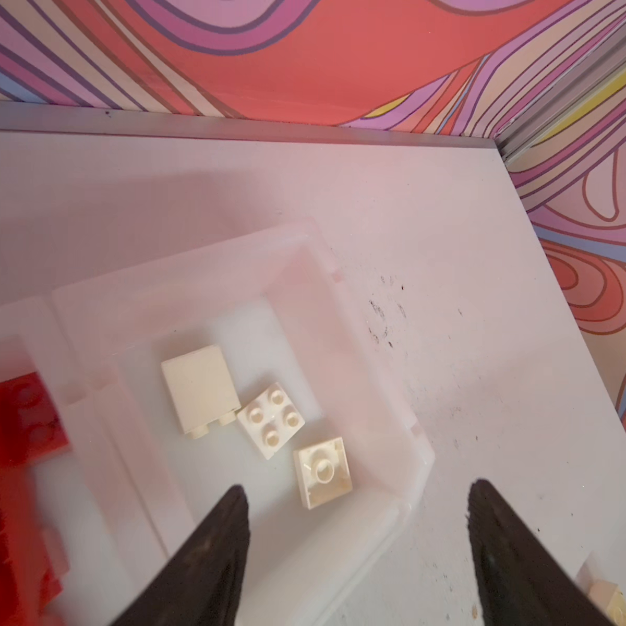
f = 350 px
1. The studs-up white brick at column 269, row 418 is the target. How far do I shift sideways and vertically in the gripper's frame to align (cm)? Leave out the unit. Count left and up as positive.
5, -7
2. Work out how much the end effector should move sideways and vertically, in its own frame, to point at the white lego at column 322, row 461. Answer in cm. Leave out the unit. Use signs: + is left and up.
2, -10
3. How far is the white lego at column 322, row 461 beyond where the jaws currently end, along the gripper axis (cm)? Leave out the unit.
10
